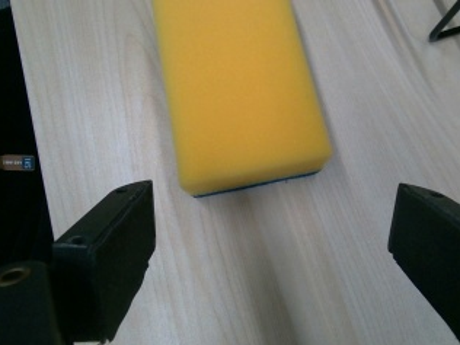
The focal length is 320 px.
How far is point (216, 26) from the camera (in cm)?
15.5
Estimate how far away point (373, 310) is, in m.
0.16
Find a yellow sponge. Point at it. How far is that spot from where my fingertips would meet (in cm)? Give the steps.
Where the fingertips would meet: at (266, 192), depth ≈ 11.2 cm
Yellow sponge: at (243, 92), depth ≈ 14.7 cm
Ahead = object depth - fingertip depth = 14.7 - 11.2 = 3.5 cm
Right of the fingertips ≈ -0.8 cm
Down from the fingertips ≈ -4.5 cm
Straight-line distance = √(ahead² + right² + down²) = √(3.5² + (-0.8)² + (-4.5)²) = 5.8 cm
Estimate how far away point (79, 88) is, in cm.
18.9
